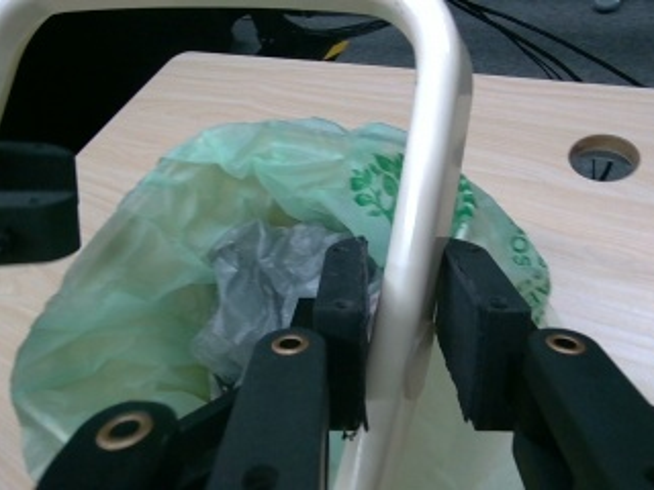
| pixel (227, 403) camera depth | 7.1 centimetres |
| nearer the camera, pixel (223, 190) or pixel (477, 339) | Pixel (477, 339) |
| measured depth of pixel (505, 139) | 36.5 centimetres |
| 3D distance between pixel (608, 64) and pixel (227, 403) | 149.5 centimetres |
